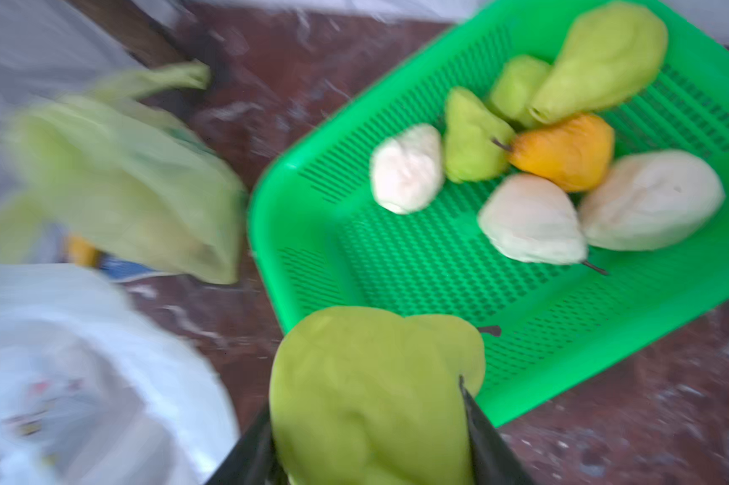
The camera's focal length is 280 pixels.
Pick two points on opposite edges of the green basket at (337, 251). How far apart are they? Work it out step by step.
Real size ≈ 27.1 cm
Edge pixels: (435, 41), (617, 361)
Size in pixels = √((617 - 435)² + (361 - 41)²) = 368 px
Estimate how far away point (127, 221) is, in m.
0.287
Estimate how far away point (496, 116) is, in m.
0.284
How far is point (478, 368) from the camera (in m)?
0.099
